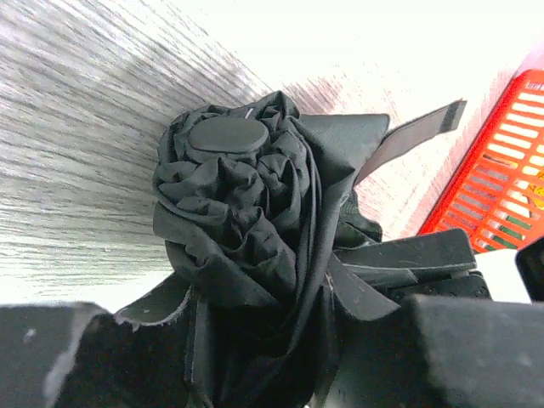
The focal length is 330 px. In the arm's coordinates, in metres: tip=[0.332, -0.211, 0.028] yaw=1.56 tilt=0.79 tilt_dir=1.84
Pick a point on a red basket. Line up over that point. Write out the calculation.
Red basket: pixel (491, 199)
Going straight down, the gripper lands at: (233, 222)
Offset right in the picture ≈ 0.373 m
Offset up in the picture ≈ -0.155 m (as if seen from straight overhead; perspective puts the point's pixel above the landing spot)
Picture right, in the arm's axes = (cos(yaw), sin(yaw)) = (cos(1.56), sin(1.56)) = (0.011, 1.000)
Picture up, in the arm's axes = (-sin(yaw), cos(yaw)) = (-1.000, 0.011)
Move = offset right × picture right + offset up × picture up = 0.373 × (0.011, 1.000) + (-0.155) × (-1.000, 0.011) = (0.159, 0.371) m
Goal = tip + move = (0.332, -0.211) + (0.159, 0.371) = (0.491, 0.160) m
Length of the move = √(0.159² + 0.371²) = 0.404 m
Lined up before moving (within 0.02 m)? 0.404 ≥ 0.02, so no
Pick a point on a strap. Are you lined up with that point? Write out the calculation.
Strap: pixel (401, 139)
Going straight down, the gripper lands at: (233, 222)
Offset right in the picture ≈ 0.157 m
Offset up in the picture ≈ -0.010 m (as if seen from straight overhead; perspective puts the point's pixel above the landing spot)
Picture right, in the arm's axes = (cos(yaw), sin(yaw)) = (cos(1.56), sin(1.56)) = (0.011, 1.000)
Picture up, in the arm's axes = (-sin(yaw), cos(yaw)) = (-1.000, 0.011)
Move = offset right × picture right + offset up × picture up = 0.157 × (0.011, 1.000) + (-0.010) × (-1.000, 0.011) = (0.012, 0.157) m
Goal = tip + move = (0.332, -0.211) + (0.012, 0.157) = (0.344, -0.054) m
Length of the move = √(0.012² + 0.157²) = 0.157 m
Lined up (within 0.02 m)? 0.157 ≥ 0.02, so no
